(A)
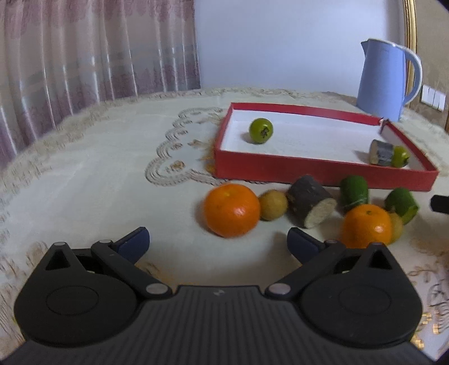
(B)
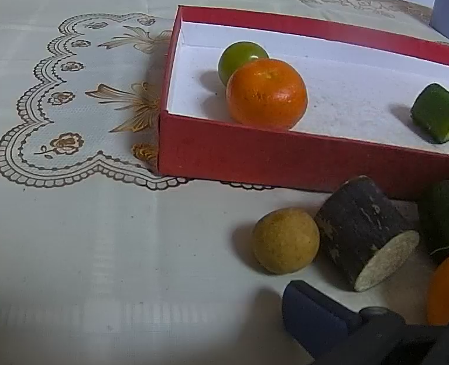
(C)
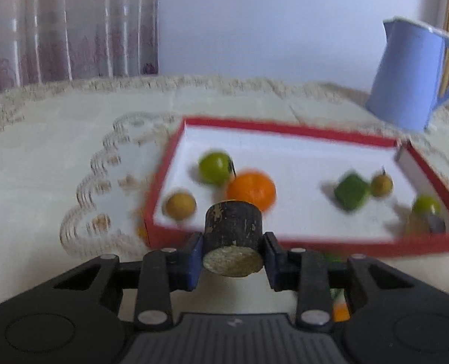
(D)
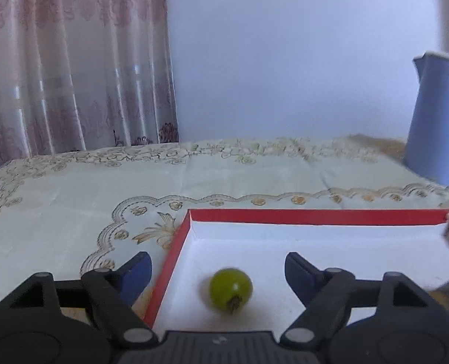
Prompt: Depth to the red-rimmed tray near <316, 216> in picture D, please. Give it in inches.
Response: About 10.4 inches.

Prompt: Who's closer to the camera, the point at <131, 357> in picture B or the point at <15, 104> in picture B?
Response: The point at <131, 357> in picture B.

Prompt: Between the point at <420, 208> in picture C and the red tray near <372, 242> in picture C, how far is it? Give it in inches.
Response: About 4.1 inches.

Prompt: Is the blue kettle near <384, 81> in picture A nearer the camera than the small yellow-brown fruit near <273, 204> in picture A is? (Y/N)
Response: N.

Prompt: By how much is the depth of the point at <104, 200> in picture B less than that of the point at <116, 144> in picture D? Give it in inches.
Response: 34.9 inches.

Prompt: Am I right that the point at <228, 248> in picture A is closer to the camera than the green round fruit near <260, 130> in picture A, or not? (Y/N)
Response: Y.

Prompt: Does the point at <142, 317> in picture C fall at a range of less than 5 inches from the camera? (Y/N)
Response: Y.

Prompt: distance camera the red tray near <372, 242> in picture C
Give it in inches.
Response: About 7.4 inches.

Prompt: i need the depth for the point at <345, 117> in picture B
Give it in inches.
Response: About 11.2 inches.

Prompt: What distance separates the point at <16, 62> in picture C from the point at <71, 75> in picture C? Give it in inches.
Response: About 9.1 inches.

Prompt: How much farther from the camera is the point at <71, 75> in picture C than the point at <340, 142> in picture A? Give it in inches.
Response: 20.4 inches.

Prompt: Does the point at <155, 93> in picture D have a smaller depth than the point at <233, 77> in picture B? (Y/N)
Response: N.

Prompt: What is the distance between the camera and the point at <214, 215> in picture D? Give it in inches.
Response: About 10.8 inches.

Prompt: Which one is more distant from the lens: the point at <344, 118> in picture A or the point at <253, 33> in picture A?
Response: The point at <253, 33> in picture A.

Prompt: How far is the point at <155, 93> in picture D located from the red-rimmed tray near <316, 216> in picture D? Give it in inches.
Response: About 42.4 inches.

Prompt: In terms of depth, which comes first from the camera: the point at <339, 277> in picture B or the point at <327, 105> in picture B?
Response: The point at <339, 277> in picture B.

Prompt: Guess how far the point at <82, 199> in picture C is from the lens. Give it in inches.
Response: About 9.9 inches.

